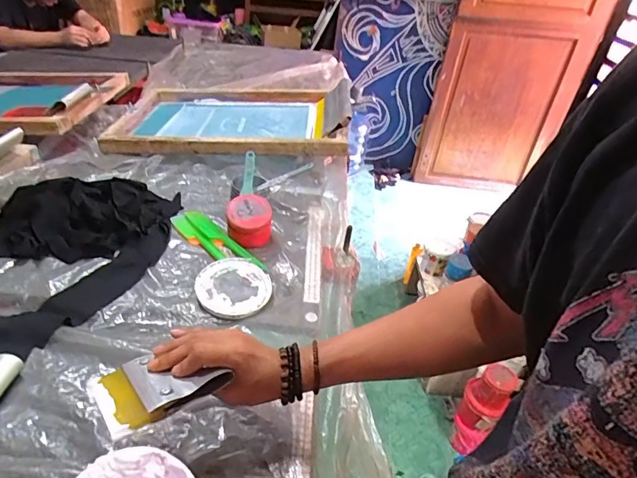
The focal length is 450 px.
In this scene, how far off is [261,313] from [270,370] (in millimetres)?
261

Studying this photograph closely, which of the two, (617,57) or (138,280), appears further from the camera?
(617,57)

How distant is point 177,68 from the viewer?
6.413 feet

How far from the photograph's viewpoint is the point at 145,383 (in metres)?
0.46

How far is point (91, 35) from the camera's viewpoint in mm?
2381

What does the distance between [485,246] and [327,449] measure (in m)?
0.37

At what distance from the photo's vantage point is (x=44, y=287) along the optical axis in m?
0.75

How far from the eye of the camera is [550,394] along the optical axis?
0.932 ft

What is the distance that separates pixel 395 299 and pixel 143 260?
153.0 centimetres

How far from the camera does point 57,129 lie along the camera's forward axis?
1156mm

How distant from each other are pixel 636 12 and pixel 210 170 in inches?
54.57

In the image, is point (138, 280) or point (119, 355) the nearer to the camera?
point (119, 355)

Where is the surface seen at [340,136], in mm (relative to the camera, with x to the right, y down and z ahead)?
(56, -272, 1196)

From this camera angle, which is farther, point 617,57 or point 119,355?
point 617,57

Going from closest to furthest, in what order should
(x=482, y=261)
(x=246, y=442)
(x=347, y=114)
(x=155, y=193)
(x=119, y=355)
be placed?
(x=482, y=261) → (x=246, y=442) → (x=119, y=355) → (x=155, y=193) → (x=347, y=114)

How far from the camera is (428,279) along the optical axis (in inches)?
77.78

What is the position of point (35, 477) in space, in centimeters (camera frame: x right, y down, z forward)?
(-32.7, 27.5, 49.0)

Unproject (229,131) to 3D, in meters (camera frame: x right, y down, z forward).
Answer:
(-0.271, -0.326, 1.329)

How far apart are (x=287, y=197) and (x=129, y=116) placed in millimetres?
682

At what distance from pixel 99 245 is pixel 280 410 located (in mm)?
491

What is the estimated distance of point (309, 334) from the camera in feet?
2.41

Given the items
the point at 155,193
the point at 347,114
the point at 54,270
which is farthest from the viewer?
the point at 347,114

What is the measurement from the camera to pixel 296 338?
2.385 feet
